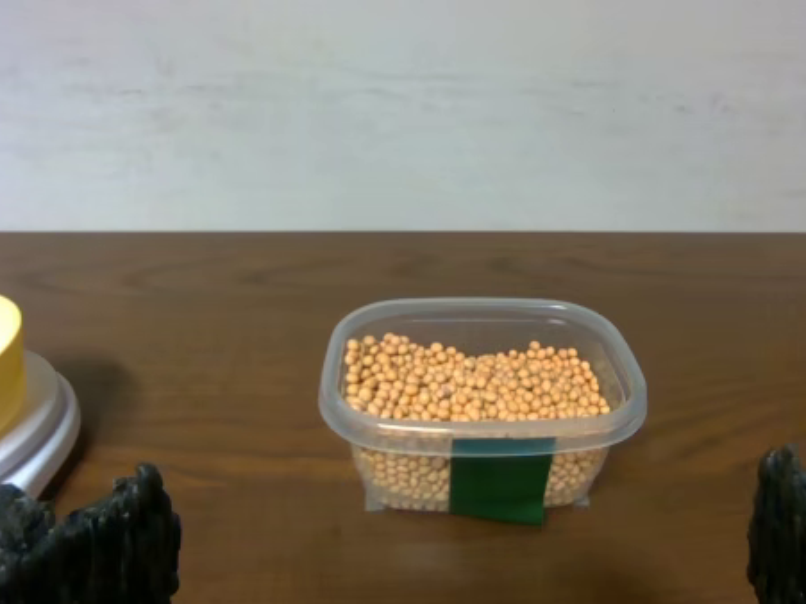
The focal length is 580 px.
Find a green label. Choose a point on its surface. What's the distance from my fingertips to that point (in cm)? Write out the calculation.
Where the fingertips would meet: at (448, 531), depth ≈ 9.5 cm
Green label: at (497, 481), depth ≈ 27.1 cm
Ahead = object depth - fingertip depth = 27.1 - 9.5 = 17.6 cm
Right of the fingertips ≈ 2.2 cm
Down from the fingertips ≈ 4.1 cm
Straight-line distance = sqrt(ahead^2 + right^2 + down^2) = sqrt(17.6^2 + 2.2^2 + 4.1^2) = 18.2 cm
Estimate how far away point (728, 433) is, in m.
0.361
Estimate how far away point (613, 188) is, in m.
0.620
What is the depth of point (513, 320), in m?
0.345
